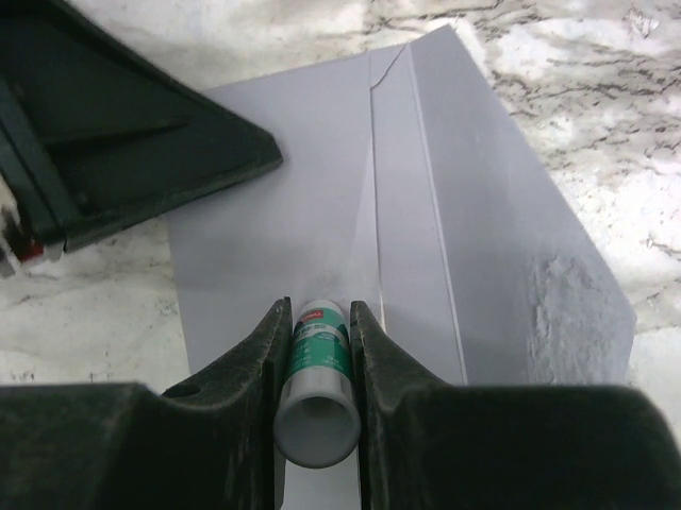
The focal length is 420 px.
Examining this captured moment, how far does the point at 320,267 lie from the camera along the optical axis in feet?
0.543

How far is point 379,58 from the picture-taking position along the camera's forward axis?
0.162 metres

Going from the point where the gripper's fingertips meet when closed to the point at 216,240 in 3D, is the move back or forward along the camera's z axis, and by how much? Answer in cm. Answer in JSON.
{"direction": "forward", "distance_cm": 2.3}

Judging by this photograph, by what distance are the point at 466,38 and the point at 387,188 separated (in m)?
0.064

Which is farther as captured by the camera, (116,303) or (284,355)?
(116,303)

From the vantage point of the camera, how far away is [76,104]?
11.5 centimetres

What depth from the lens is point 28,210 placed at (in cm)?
9.6

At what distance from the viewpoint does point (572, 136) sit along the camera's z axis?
0.153 meters

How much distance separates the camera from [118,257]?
17.9 cm

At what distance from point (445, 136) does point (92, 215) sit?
4.78 inches

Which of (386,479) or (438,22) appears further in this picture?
(438,22)

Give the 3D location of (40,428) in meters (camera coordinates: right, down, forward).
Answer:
(-0.024, 0.014, 0.033)

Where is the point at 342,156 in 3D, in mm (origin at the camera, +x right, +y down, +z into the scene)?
(-1, -40, 164)

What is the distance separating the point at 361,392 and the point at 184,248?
0.346 feet

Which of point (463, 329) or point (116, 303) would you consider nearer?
point (463, 329)

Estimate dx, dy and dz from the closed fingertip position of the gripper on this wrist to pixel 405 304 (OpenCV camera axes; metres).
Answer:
(0.030, -0.002, 0.012)

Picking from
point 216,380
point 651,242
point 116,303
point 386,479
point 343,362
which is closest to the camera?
point 386,479

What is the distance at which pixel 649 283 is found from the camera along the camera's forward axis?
0.492ft

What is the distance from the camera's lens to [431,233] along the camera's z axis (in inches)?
6.30

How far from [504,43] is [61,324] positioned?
21.9 centimetres

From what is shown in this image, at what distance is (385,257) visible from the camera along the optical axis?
0.162 metres

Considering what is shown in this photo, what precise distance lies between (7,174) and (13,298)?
4.90 inches

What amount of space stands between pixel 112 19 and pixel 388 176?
13.8 cm

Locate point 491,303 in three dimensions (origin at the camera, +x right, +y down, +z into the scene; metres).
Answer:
(0.056, 0.017, 0.157)

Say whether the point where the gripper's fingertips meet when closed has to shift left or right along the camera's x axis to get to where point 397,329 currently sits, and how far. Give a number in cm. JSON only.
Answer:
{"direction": "right", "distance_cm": 2.7}

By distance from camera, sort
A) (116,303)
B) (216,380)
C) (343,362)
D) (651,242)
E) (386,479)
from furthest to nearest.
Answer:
1. (116,303)
2. (651,242)
3. (343,362)
4. (216,380)
5. (386,479)

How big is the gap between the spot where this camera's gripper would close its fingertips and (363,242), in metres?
0.032
